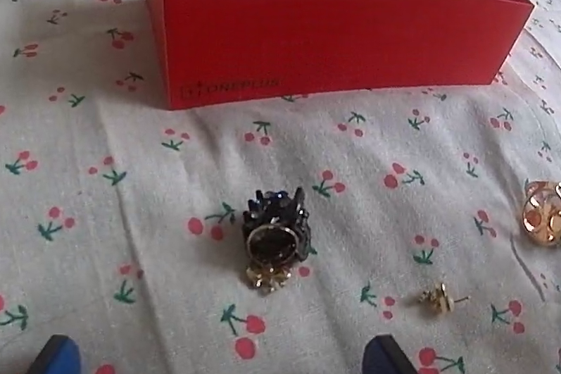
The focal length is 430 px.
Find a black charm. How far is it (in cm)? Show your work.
Position in the image: (274, 223)
Opposite edges: (273, 192), (279, 285)
Size in pixels = √((279 - 273)² + (285 - 192)²) = 93 px
Physical size ≈ 3.0 cm
Distance = focal length · physical size / size in pixels = 430 · 3.0 / 93 = 13.9 cm
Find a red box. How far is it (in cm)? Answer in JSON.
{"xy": [231, 42], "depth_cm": 14.8}
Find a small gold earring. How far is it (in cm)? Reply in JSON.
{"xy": [438, 299], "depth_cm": 13.6}
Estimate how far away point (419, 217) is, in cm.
15.2
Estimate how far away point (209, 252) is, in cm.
13.9
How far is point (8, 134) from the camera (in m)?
0.149
